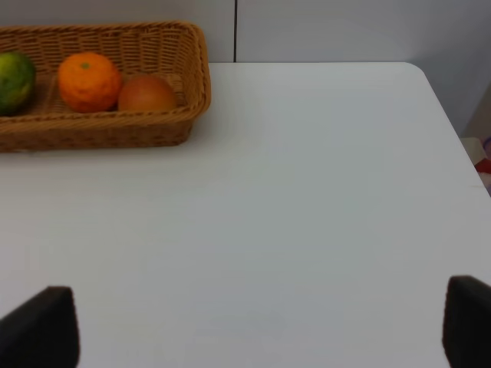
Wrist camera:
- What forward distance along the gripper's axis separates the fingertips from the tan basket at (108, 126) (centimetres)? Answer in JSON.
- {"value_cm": 36.1}
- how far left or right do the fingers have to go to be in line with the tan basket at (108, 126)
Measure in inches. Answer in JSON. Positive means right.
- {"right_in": -5.6}
